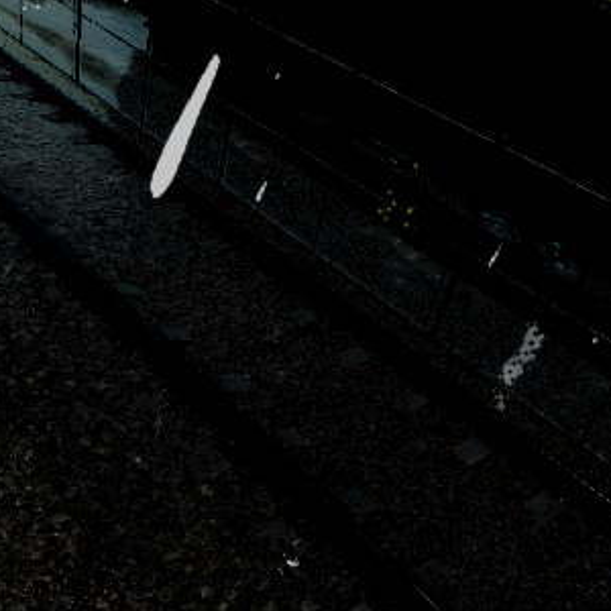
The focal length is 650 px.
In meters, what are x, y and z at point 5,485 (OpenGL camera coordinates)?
(-1.70, -1.08, -3.97)

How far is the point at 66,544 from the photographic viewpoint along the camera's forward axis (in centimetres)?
367

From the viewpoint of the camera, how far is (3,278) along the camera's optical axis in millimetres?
5994

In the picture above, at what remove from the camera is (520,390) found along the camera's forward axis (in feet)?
24.3

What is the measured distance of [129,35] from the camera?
20.1m

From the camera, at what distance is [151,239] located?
743 centimetres

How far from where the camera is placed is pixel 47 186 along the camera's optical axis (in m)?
7.98

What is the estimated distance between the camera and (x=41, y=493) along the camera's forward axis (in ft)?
13.1

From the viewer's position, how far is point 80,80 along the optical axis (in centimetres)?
1305

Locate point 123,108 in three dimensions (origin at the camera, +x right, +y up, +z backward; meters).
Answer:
(-2.80, 3.00, -12.20)

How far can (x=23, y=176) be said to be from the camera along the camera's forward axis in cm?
810

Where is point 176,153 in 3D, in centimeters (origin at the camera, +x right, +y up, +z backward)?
(-20, 24, -122)
